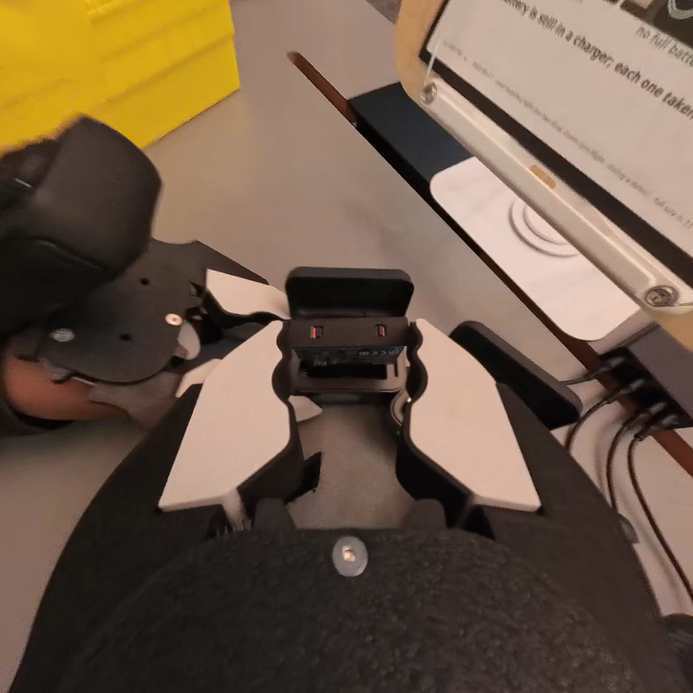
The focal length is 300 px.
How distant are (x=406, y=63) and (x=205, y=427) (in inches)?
11.52

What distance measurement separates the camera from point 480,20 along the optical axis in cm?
18.6

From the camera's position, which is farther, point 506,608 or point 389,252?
point 389,252

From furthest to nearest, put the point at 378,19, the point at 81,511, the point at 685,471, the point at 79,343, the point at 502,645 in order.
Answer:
the point at 378,19 → the point at 685,471 → the point at 81,511 → the point at 79,343 → the point at 502,645

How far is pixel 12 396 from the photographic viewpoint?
150 millimetres

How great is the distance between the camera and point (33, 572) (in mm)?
188

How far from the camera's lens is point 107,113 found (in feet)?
0.912

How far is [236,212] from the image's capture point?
298 mm

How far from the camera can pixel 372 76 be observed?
0.391 metres

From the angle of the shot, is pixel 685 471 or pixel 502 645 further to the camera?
pixel 685 471

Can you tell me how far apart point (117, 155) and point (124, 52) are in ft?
0.969

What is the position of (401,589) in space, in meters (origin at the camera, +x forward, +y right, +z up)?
(0.046, 0.008, -0.037)

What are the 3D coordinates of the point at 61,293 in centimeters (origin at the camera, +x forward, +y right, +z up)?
(9.3, -8.6, 1.6)

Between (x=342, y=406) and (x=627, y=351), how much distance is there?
0.227 m

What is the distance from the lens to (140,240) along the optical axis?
8.7 centimetres

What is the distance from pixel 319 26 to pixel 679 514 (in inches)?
26.62

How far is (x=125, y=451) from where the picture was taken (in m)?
0.215
